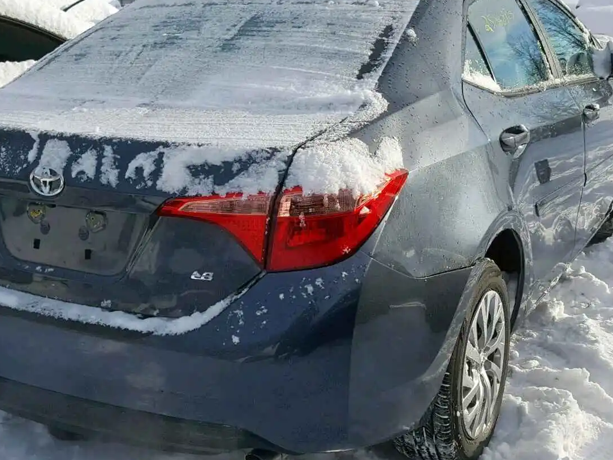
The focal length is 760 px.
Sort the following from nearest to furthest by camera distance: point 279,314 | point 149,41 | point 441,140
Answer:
point 279,314 < point 441,140 < point 149,41

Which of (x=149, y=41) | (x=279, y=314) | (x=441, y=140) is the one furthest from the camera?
(x=149, y=41)

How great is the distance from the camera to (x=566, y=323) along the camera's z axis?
11.7 ft

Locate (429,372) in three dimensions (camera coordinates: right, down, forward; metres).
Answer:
(0.33, 0.38, 2.10)

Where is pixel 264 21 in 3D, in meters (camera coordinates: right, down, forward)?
(-0.15, -0.73, 2.67)

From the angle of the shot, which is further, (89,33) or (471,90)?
(89,33)

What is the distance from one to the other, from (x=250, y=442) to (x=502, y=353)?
42.9 inches

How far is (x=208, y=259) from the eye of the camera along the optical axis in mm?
1835

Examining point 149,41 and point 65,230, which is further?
point 149,41

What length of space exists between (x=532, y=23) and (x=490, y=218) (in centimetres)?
126

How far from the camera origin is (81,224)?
192cm

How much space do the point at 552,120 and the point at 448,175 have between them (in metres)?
0.98

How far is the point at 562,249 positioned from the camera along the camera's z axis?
10.8 feet

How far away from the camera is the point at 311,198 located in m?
1.80

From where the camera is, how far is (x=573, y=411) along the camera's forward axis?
280cm

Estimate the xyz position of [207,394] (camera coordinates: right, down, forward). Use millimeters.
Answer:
(-242, 402, 1859)

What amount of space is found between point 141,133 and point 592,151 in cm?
230

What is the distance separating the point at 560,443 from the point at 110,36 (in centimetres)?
217

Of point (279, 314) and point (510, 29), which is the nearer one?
point (279, 314)

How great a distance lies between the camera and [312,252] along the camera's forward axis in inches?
71.9

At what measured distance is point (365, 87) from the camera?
2.20m

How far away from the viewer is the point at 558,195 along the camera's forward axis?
3085 mm

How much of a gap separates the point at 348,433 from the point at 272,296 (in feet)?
1.37
